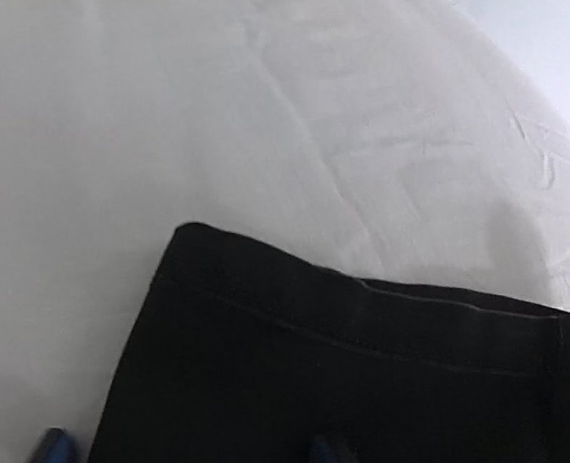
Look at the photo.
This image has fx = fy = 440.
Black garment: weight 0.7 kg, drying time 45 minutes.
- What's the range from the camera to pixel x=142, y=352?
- 14.4 centimeters
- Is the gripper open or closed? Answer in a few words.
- It is open.
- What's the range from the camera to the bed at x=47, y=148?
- 19.1 centimeters
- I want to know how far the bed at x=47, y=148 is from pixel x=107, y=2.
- 15.3 centimeters
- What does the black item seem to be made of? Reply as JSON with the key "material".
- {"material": "fabric"}
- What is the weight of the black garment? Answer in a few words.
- 0.7 kg
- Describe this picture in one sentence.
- A black piece of clothing with a stitched band along its edge lies on a wrinkled white sheet, with blue-tipped gripper fingers just showing at the bottom.
